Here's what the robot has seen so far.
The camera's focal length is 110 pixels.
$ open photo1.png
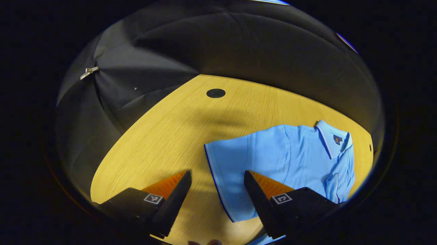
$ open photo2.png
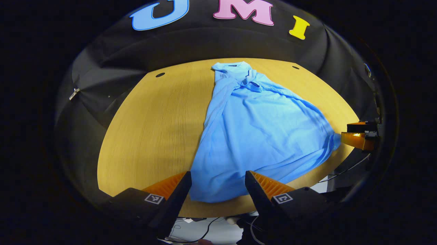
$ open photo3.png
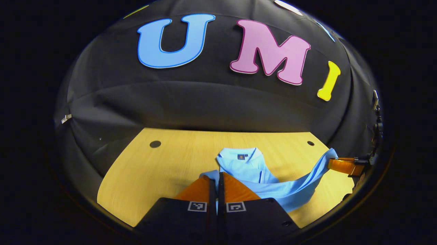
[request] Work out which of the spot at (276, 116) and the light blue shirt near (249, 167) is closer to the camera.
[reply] light blue shirt near (249, 167)
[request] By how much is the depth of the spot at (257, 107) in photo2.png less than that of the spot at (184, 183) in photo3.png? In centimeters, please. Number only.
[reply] 4.3
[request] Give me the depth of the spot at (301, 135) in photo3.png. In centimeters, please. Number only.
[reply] 54.0
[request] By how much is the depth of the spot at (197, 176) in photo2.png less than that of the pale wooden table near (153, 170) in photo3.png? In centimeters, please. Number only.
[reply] 16.2
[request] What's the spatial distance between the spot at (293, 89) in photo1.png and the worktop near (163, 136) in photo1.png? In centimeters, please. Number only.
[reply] 40.9
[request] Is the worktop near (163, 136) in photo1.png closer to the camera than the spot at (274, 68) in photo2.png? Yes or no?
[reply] Yes.
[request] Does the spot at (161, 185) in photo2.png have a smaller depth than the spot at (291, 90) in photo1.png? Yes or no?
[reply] Yes.
